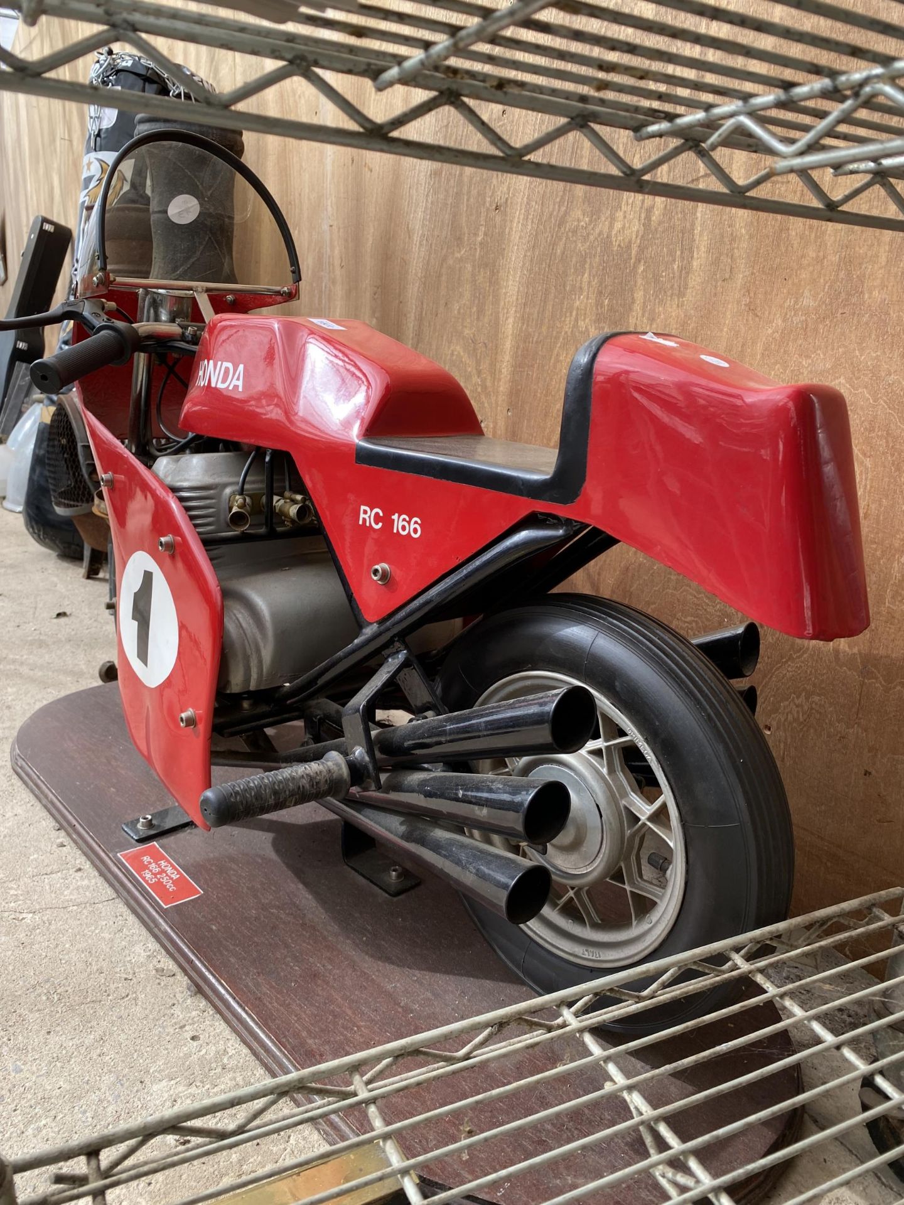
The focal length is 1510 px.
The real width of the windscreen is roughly 0.23 metres.
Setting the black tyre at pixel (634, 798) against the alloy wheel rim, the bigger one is the black tyre.
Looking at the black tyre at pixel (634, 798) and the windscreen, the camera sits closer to the black tyre.
